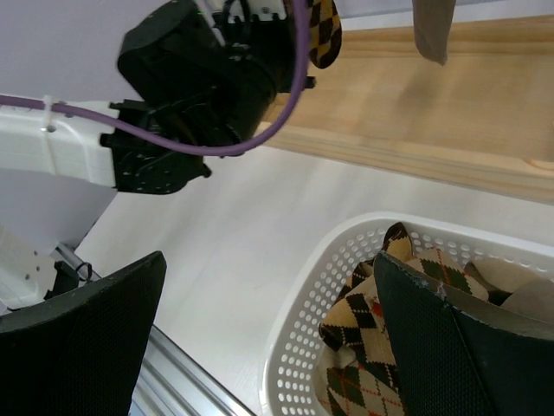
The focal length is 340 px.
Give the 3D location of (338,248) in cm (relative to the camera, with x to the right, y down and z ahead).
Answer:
(6.6, 4.0, 36.5)

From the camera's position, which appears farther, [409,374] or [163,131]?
[163,131]

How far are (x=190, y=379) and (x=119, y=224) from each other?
0.395 meters

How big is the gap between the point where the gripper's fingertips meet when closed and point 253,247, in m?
0.368

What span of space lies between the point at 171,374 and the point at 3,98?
381 millimetres

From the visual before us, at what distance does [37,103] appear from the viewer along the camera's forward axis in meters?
0.273

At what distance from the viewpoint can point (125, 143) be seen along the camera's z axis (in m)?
0.271

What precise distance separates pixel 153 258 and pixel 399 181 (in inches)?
15.32

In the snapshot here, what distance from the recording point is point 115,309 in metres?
0.103

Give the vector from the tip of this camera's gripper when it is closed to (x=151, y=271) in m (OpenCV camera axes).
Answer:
(-0.045, 0.004, -0.017)

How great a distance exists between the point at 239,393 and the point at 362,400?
6.33 inches

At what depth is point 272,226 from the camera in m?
0.518

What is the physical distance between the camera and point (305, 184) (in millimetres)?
530

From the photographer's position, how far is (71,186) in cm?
78.1

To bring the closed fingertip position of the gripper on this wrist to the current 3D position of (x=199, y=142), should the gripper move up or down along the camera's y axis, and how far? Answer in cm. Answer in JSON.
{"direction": "up", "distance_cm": 7.8}

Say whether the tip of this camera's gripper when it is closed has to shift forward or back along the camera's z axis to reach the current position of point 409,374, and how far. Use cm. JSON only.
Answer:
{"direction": "back", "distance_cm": 3.7}

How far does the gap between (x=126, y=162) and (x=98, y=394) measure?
0.221 m

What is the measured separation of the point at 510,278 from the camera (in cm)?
28.4

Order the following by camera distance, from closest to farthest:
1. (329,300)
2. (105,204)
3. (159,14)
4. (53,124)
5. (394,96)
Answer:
(159,14) → (53,124) → (329,300) → (394,96) → (105,204)

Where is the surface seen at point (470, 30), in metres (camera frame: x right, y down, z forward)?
(0.273, -0.254, 0.473)

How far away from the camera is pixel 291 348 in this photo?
343 mm

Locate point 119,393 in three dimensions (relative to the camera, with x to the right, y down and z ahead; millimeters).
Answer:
(-50, 58, 107)

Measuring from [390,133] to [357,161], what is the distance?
0.067 meters

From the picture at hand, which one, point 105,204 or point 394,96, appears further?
point 105,204

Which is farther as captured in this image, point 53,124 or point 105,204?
point 105,204

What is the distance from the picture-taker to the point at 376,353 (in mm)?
309

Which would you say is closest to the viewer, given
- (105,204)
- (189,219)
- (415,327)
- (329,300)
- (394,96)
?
(415,327)
